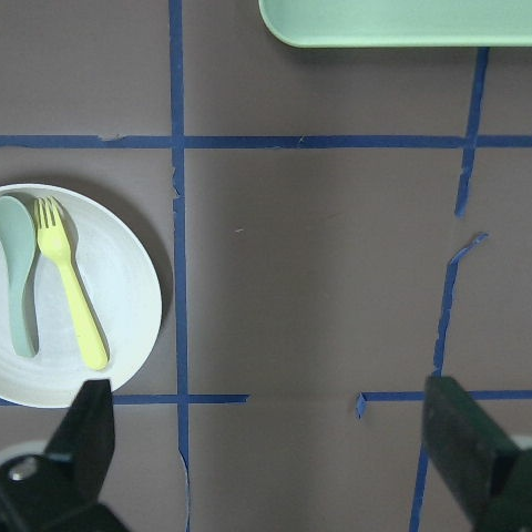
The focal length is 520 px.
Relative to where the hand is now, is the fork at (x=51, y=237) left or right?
Left
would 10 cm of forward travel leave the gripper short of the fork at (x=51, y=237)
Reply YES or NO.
YES
